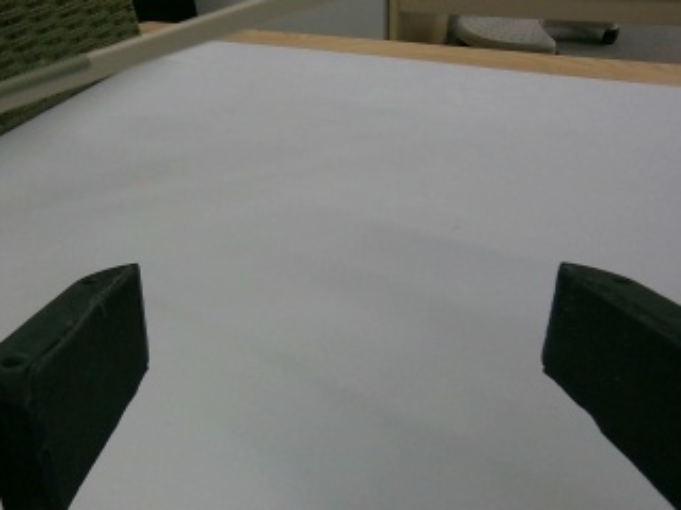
The nearer to the camera, of point x=3, y=413 and point x=301, y=132, is point x=3, y=413.
The direct distance between point x=667, y=330 and point x=333, y=385 works out to 150 millimeters.
Out of point x=333, y=385 and point x=667, y=330, closest to the camera is point x=667, y=330.
Between point x=509, y=428 and point x=3, y=413, the distance is 172 millimeters.
